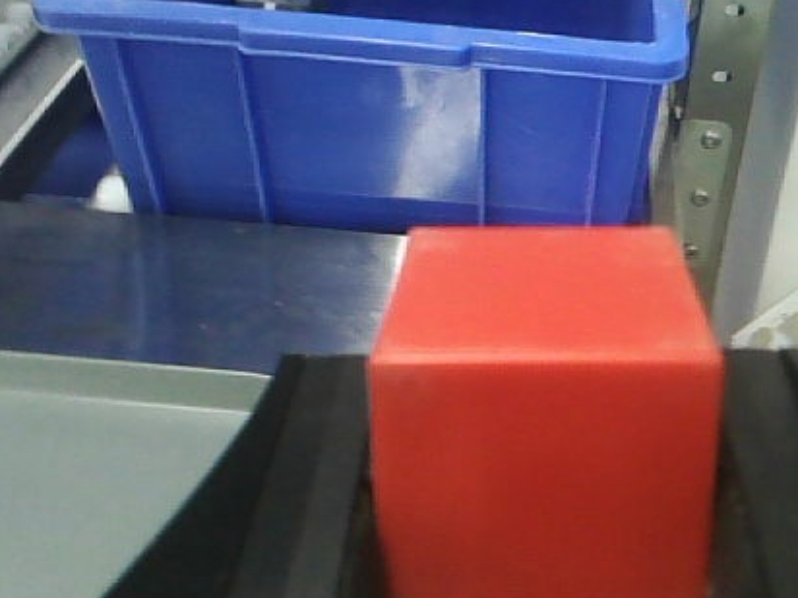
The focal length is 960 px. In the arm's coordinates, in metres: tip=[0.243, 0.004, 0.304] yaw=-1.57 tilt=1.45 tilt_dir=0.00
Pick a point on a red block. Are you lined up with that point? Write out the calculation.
Red block: pixel (549, 382)
Where the gripper would land if lowered straight down: (538, 398)
Error right in the picture ≈ 0.000 m
Error up in the picture ≈ -0.022 m
Picture right, in the arm's axes = (cos(yaw), sin(yaw)) = (cos(-1.57), sin(-1.57)) = (0.001, -1.000)
Picture up, in the arm's axes = (-sin(yaw), cos(yaw)) = (1.000, 0.001)
Move = error right * picture right + error up * picture up = 0.000 * (0.001, -1.000) + (-0.022) * (1.000, 0.001) = (-0.022, 0.000) m
Target = tip + move = (0.243, 0.004) + (-0.022, 0.000) = (0.221, 0.004) m
Distance to move = sqrt((-0.022)^2 + 0.000^2) = 0.022 m
Lined up (within 0.02 m)? 0.022 >= 0.02, so no
